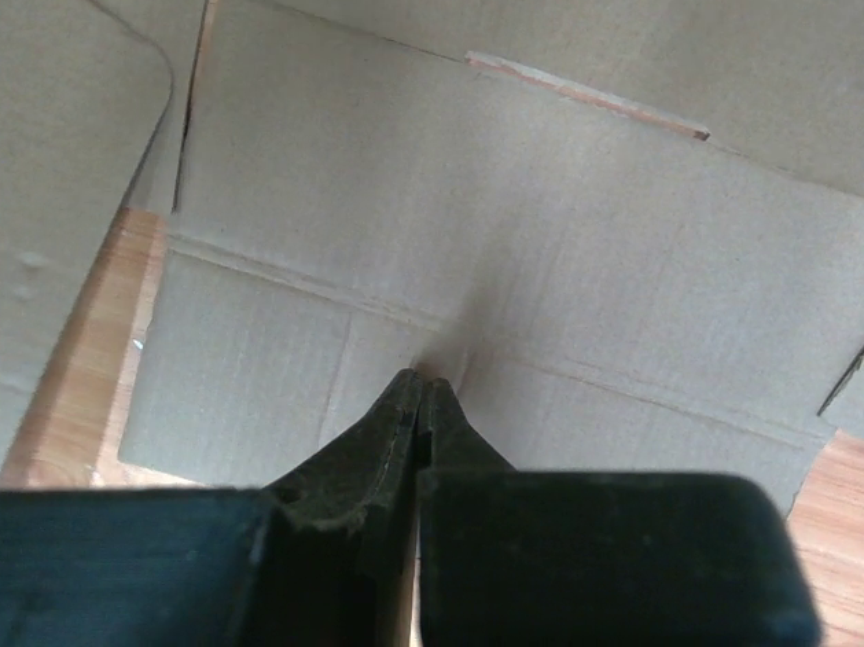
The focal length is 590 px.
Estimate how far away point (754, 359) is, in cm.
15.0
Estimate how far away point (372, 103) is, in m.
0.14
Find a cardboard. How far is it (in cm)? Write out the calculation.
Pixel: (437, 217)
Edges: (173, 225), (825, 423)
Apparent span = sqrt((825 - 173)^2 + (423 - 225)^2) = 681 px
Physical span ≈ 17.5 cm
Distance = focal length * physical span / apparent span = 590 * 17.5 / 681 = 15.2 cm
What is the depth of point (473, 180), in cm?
14.4
